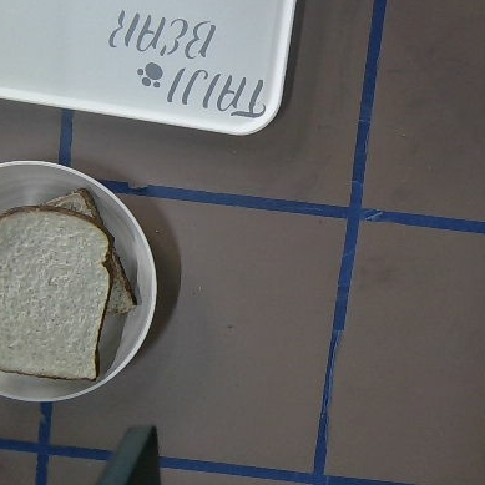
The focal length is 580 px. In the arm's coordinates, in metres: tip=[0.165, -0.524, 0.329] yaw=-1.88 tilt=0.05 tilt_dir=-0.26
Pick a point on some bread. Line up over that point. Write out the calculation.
Bread: pixel (40, 286)
Spot straight below the gripper: (304, 272)
Gap right in the picture ≈ -0.207 m
Gap up in the picture ≈ -0.001 m
Picture right, in the arm's axes = (cos(yaw), sin(yaw)) = (cos(-1.88), sin(-1.88)) = (-0.304, -0.953)
Picture up, in the arm's axes = (-sin(yaw), cos(yaw)) = (0.953, -0.304)
Move = gap right · picture right + gap up · picture up = -0.207 · (-0.304, -0.953) + (-0.001) · (0.953, -0.304) = (0.062, 0.198) m
New position = tip + move = (0.165, -0.524) + (0.062, 0.198) = (0.227, -0.326) m
Length of the move = √(0.062² + 0.198²) = 0.207 m
Lined up already (within 0.02 m)? 0.207 ≥ 0.02, so no
